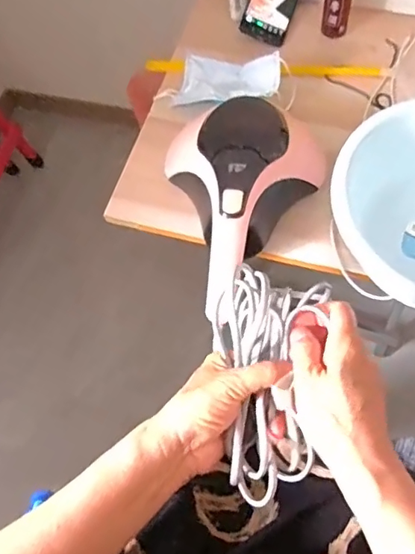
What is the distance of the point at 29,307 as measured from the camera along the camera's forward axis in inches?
50.97

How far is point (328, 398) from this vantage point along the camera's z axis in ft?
1.091

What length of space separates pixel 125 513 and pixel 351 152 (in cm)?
46.6

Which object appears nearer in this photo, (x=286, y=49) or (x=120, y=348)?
(x=286, y=49)

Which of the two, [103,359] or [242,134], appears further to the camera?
[103,359]

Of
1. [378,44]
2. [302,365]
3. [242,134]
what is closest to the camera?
[302,365]

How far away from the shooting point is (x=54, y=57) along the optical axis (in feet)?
4.766

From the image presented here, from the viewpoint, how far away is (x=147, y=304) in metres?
1.271

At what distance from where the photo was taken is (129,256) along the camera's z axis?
1.311 metres

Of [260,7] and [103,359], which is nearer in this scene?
[260,7]

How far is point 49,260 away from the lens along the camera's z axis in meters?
1.345

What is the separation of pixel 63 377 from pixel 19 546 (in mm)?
939

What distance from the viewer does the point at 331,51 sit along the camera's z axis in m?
0.849

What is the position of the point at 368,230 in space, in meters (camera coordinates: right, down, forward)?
(0.220, -0.063, 0.692)

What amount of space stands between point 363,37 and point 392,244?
0.388 m

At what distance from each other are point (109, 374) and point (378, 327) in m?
0.643

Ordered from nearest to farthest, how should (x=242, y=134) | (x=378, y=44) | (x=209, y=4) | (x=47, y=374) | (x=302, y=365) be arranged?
(x=302, y=365) → (x=242, y=134) → (x=378, y=44) → (x=209, y=4) → (x=47, y=374)

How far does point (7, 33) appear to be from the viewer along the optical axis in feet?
4.427

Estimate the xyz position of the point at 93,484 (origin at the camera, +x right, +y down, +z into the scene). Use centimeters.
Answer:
(-8.0, 14.6, 35.1)

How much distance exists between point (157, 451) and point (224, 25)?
34.57 inches

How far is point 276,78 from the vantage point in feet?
2.497

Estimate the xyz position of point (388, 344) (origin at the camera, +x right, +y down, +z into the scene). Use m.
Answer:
(0.429, 0.160, 1.181)

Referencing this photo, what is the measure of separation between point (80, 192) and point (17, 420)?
59.7cm
